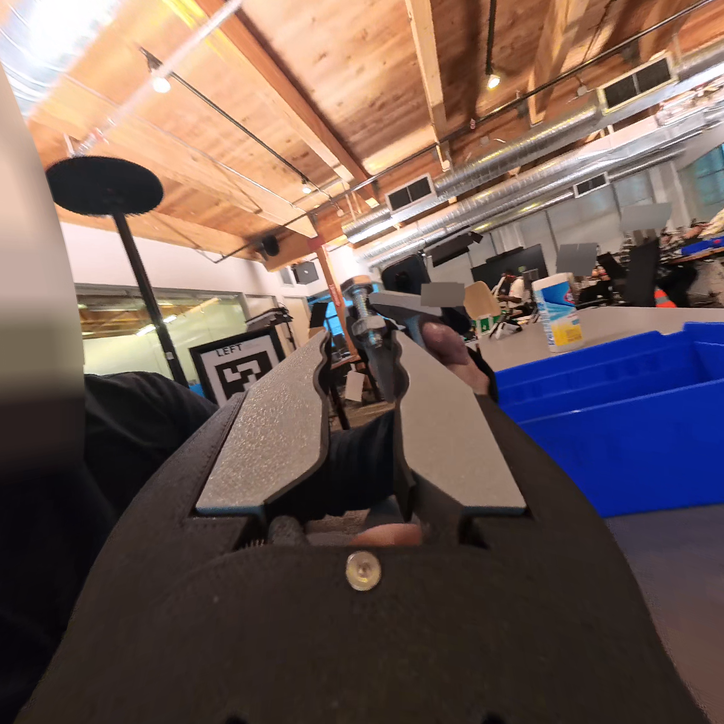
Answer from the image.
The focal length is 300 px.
[request] Need the closer of the point at (139, 674) and the point at (70, 114) to the camera.
[reply] the point at (139, 674)
[request] need distance the point at (585, 329) to the point at (606, 20)
[reply] ~4.66m
[request] checking depth order, the point at (585, 329) or the point at (606, 20) nearer the camera?
[reply] the point at (585, 329)
[request] How far away does the point at (339, 669) sit from the point where this was shot?
[reply] ~0.04m
[request] The point at (148, 152) — depth?
[reply] ~2.78m
[request] Distance of the point at (508, 17) from the lens?
[reply] ~2.86m
